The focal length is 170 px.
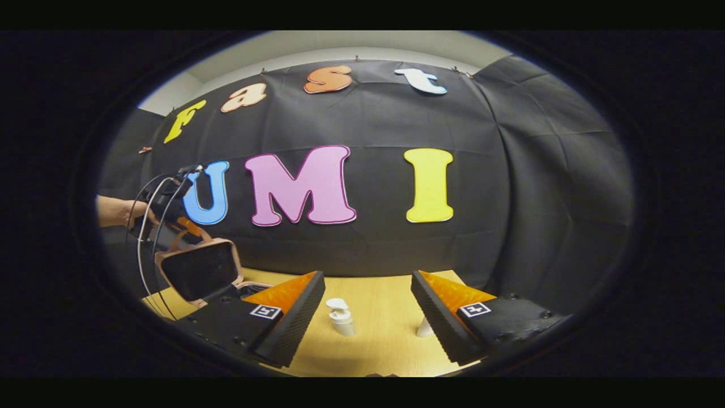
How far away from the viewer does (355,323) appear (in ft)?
1.239

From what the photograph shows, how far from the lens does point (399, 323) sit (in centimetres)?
36.2

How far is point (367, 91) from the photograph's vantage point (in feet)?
1.379

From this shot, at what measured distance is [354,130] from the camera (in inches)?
18.12

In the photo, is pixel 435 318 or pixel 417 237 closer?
pixel 435 318

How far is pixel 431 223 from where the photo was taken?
0.540m

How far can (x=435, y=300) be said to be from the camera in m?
0.087

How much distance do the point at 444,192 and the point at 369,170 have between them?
0.843 feet

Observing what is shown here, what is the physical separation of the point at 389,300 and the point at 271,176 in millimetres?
590

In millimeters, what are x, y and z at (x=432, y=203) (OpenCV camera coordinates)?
(224, -51, 520)

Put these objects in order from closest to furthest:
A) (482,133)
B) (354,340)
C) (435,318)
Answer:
(435,318) < (354,340) < (482,133)

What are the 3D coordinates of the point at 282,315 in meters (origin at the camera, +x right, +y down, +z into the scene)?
(-0.044, 0.060, 0.069)

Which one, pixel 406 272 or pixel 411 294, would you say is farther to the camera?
pixel 406 272

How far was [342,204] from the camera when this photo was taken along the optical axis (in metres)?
0.516

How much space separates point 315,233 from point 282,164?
27.9 cm

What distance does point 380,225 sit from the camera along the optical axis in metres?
0.539

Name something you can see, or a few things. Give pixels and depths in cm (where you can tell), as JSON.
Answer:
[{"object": "table", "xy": [385, 294], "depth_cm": 51.4}, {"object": "suitcase", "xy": [200, 271]}, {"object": "pump bottle", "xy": [341, 317], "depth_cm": 29.8}]

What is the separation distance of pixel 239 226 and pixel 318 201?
0.364 meters
